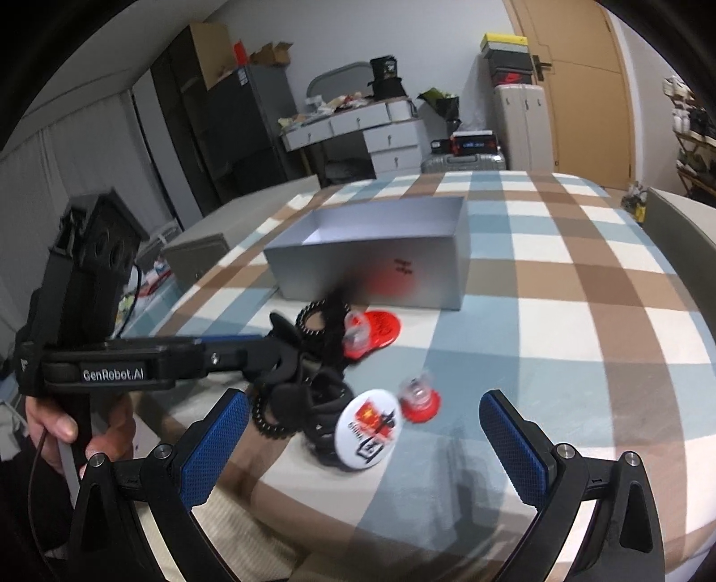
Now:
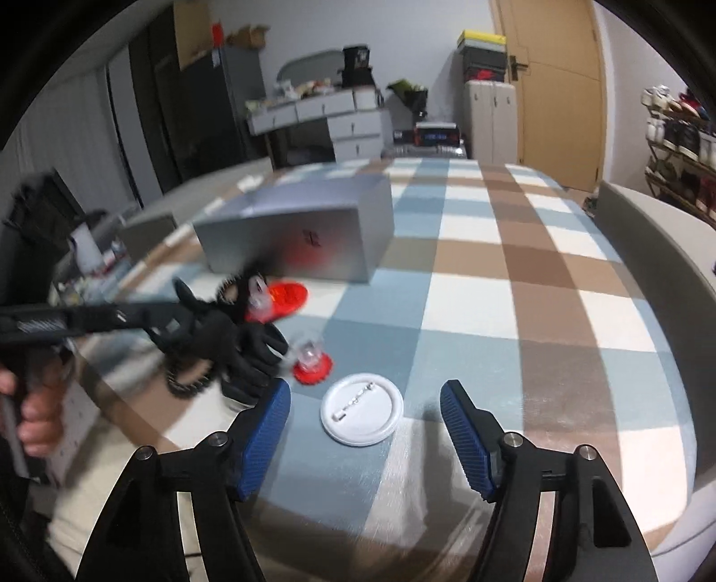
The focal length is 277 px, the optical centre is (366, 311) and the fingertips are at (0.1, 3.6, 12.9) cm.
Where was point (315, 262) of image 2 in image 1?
[404, 289]
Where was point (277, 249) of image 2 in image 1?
[360, 276]
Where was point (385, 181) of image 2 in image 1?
[463, 204]
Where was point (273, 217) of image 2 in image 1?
[358, 244]
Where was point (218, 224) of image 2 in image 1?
[292, 249]
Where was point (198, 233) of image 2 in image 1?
[268, 258]
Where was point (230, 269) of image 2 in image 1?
[307, 296]
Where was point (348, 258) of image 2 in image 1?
[440, 286]
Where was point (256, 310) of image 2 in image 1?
[353, 344]
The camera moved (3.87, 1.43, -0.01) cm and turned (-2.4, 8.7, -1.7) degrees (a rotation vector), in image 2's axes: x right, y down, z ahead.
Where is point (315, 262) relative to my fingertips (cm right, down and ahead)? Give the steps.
Match in image 1: (404, 289)
Lens distortion: small
Without the rotation = (404, 289) rotated by (2.4, -8.7, 1.7) degrees = (363, 278)
Disparity in x = 363 - 315 = 48 px
Pixels from centre = 363 - 366 = -3 px
Depth = (focal length * move right - pixels from centre * move ahead) / disparity = (277 * 3.87 - (-3) * (-0.01)) / 48 = (1071.99 - 0.03) / 48 = 1071.96 / 48 = 22.3 cm
Right of the camera ≈ -4.2 cm
Down from the camera ≈ -4.1 cm
From the fingertips = (right, down, depth) - fingertips = (-4.2, -4.1, 22.3) - (0.1, 3.6, 12.9) = (-4.3, -7.7, 9.4) cm
If I closed now, would that point be between the fingertips? no
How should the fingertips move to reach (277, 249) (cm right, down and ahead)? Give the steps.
Match in image 1: (360, 276)
Lens distortion: too large to triangulate
Depth by eye ≈ 22.0 cm
Right of the camera ≈ -7.5 cm
Down from the camera ≈ -5.2 cm
From the fingertips = (right, down, depth) - fingertips = (-7.5, -5.2, 22.0) - (0.1, 3.6, 12.9) = (-7.6, -8.8, 9.1) cm
If I closed now, would that point be between the fingertips? no
